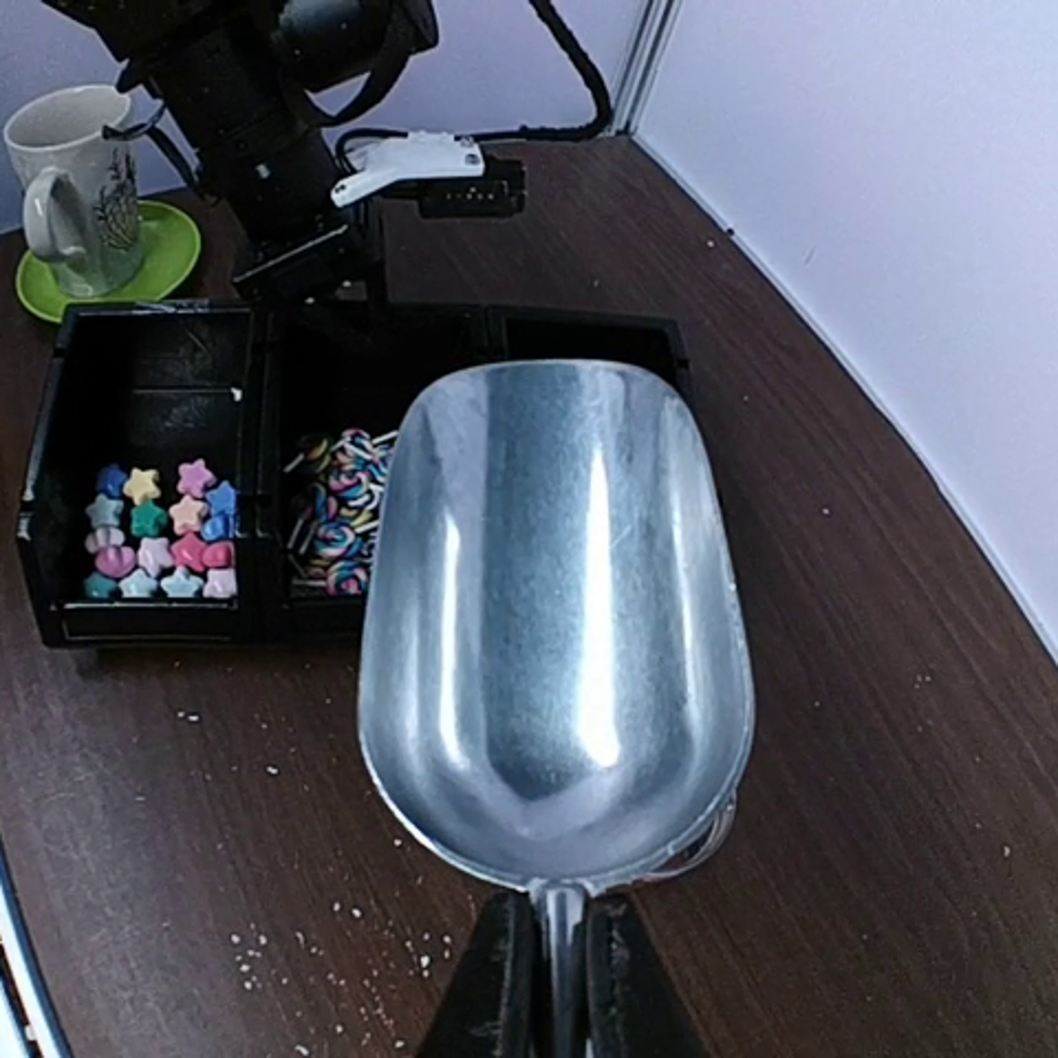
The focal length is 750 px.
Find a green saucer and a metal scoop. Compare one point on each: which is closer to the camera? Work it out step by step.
Green saucer: pixel (168, 232), depth ≈ 51.2 cm
Metal scoop: pixel (560, 684), depth ≈ 12.0 cm
Comparison: 12.0 < 51.2
Closer to the camera: metal scoop
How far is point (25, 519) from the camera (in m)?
0.29
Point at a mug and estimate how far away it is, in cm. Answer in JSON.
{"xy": [76, 170], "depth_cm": 37.6}
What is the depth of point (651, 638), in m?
0.12
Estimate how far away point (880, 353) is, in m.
0.62
